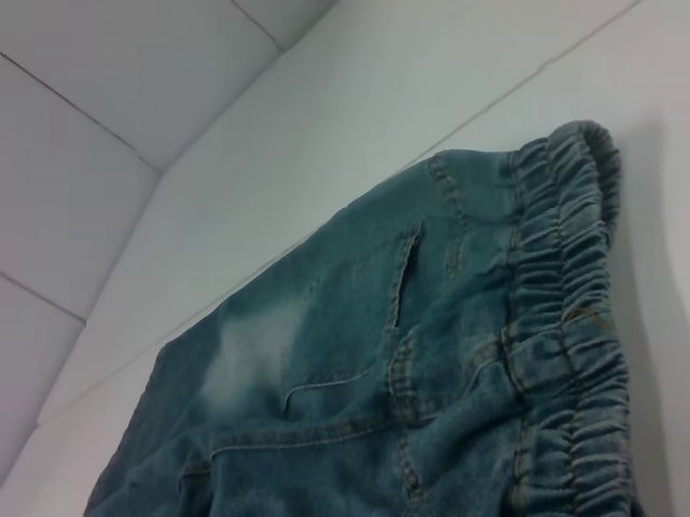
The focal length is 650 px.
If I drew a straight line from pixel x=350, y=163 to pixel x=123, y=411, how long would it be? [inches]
Around 13.7 inches, point to point.

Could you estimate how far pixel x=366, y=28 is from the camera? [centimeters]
Its depth is about 82.2 centimeters.

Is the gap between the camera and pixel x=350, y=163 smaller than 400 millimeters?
No.

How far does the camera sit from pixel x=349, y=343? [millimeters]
Estimated at 391 millimeters.

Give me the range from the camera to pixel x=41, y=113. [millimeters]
1165 millimeters, roughly.

